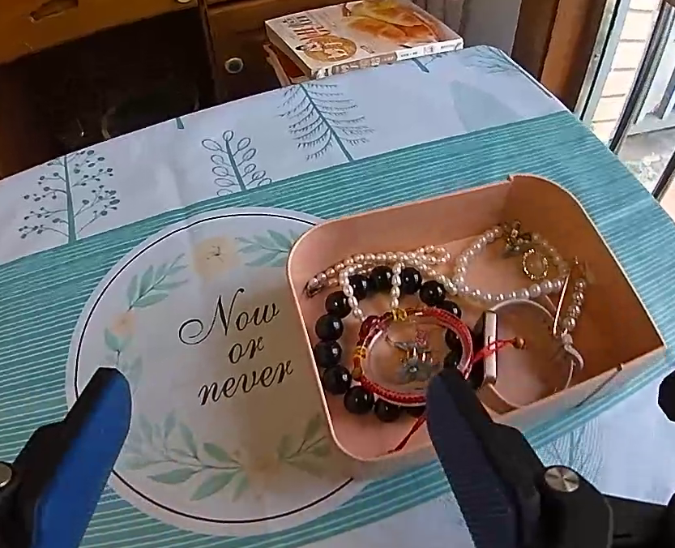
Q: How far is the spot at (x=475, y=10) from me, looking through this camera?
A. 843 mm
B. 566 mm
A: A. 843 mm
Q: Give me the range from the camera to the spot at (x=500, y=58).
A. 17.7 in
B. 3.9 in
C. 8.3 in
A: A. 17.7 in
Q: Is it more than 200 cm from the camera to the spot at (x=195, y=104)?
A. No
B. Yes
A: A. No
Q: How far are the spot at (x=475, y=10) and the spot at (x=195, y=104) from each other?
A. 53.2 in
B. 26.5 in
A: B. 26.5 in
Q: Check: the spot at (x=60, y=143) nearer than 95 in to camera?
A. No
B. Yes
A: B. Yes
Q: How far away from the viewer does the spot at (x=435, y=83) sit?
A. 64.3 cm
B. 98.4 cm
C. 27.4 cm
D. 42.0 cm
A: D. 42.0 cm
